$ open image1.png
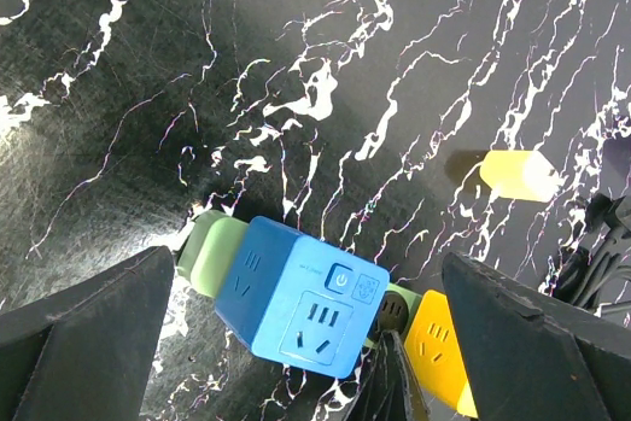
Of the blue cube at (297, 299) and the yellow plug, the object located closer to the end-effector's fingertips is the blue cube.
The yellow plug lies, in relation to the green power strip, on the right side of it in the image.
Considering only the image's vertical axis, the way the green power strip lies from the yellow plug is up.
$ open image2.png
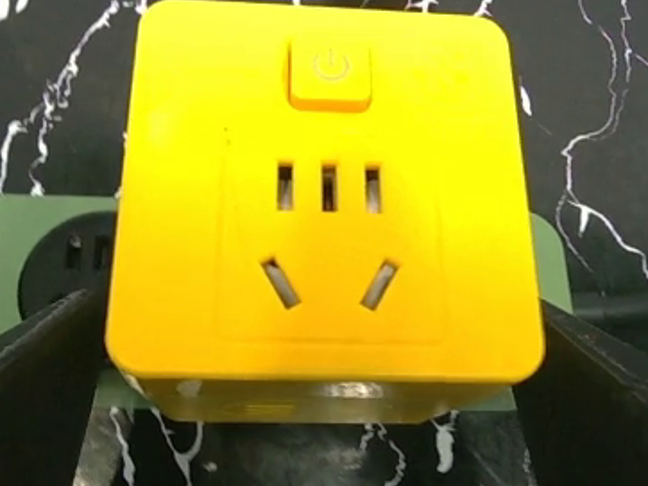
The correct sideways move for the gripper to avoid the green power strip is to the right.
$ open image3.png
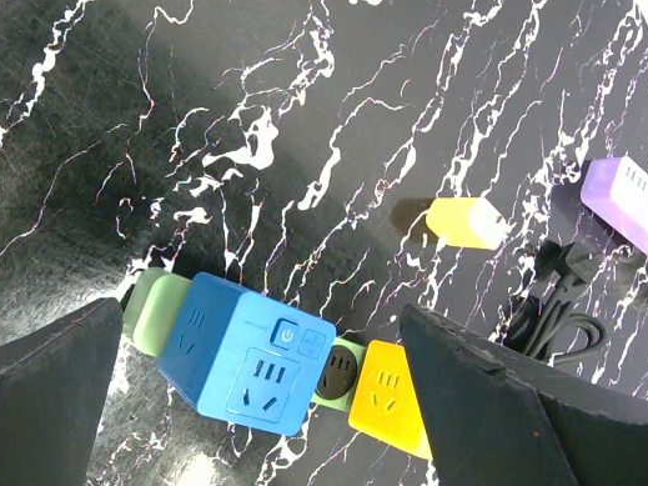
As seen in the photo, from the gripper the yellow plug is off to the right.
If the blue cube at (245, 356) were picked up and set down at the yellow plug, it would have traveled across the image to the right.
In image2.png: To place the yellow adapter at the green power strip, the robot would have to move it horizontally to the left in the image.
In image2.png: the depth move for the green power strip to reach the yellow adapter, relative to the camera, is closer
